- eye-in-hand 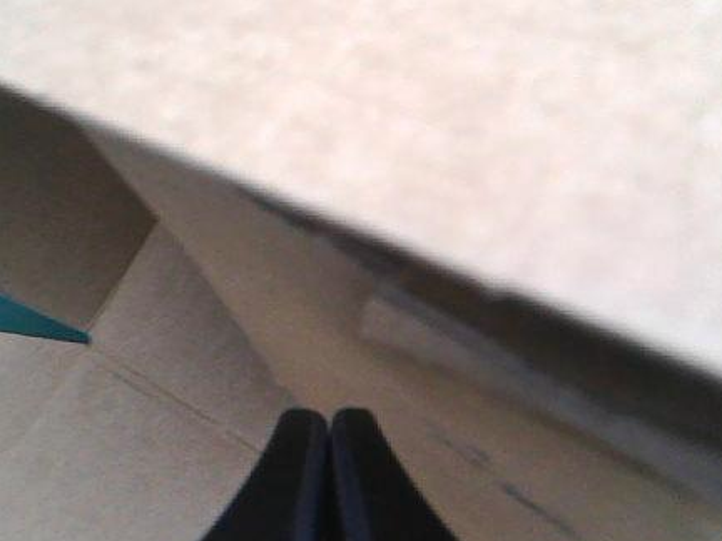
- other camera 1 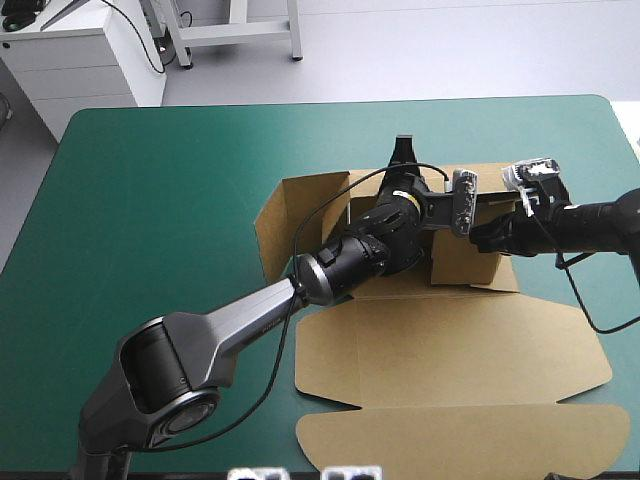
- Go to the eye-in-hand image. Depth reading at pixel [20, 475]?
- 0.320 meters.
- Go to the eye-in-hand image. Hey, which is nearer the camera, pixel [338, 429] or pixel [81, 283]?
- Pixel [338, 429].
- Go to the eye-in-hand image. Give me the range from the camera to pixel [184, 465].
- 0.296 meters.
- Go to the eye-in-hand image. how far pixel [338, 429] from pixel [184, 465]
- 0.201 meters.
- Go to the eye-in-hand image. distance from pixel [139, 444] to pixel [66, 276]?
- 0.070 meters.
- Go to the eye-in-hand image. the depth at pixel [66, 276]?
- 0.312 meters.
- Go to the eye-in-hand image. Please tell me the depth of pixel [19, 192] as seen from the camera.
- 0.284 meters.
